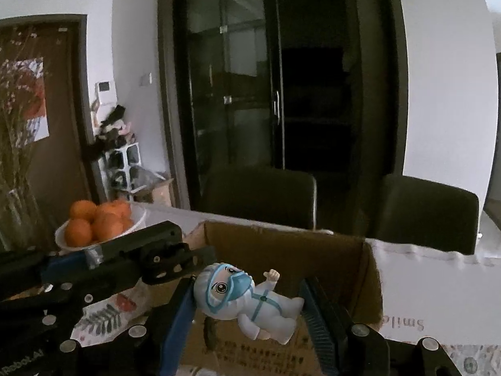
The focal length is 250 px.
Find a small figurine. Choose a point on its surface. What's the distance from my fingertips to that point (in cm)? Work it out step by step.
Where the fingertips would meet: at (249, 287), depth ≈ 12.9 cm
Small figurine: at (226, 293), depth ≈ 10.0 cm
Forward = object depth - fingertip depth = 10.0 - 12.9 = -2.9 cm
Right of the fingertips ≈ -1.0 cm
Down from the fingertips ≈ -0.6 cm
Distance = √(forward² + right² + down²) = √((-2.9)² + (-1.0)² + (-0.6)²) = 3.1 cm
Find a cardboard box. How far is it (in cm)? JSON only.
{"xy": [343, 262], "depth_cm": 30.8}
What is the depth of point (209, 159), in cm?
175.9
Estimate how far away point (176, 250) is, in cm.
14.6
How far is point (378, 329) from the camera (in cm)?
16.9
